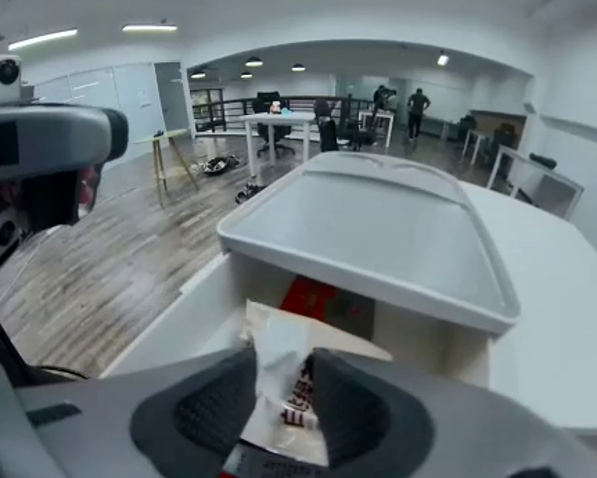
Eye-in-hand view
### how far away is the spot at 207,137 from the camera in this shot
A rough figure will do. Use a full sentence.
In camera coordinates, the spot at 207,137 has a depth of 4.8 m.

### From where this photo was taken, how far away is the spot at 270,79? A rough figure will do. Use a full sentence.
In this image, the depth of the spot at 270,79 is roughly 4.5 m.

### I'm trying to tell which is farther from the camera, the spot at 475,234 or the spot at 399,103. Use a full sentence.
Measured from the camera, the farther of the spot at 475,234 and the spot at 399,103 is the spot at 399,103.

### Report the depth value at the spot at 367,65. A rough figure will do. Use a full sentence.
In this image, the depth of the spot at 367,65 is roughly 4.1 m.

